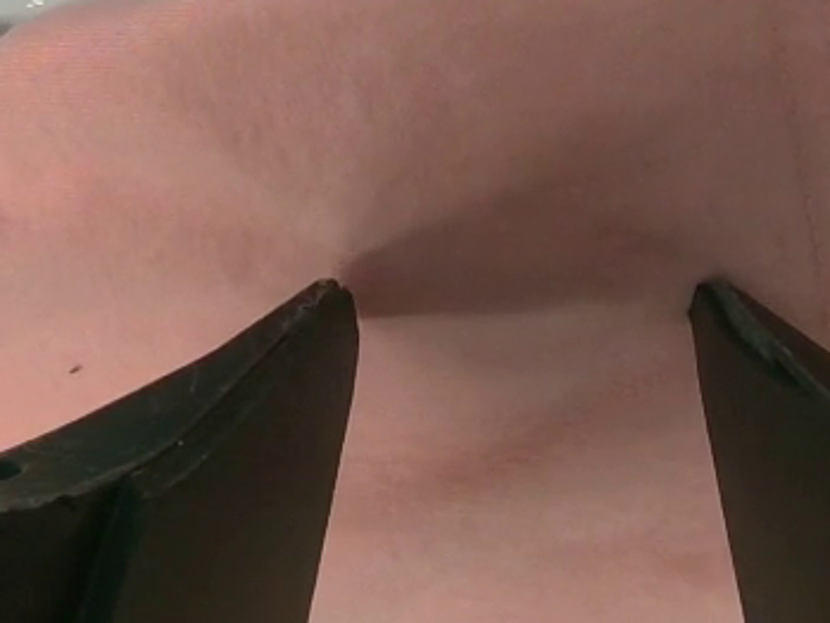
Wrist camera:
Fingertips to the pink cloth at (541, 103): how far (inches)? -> 1.3 in
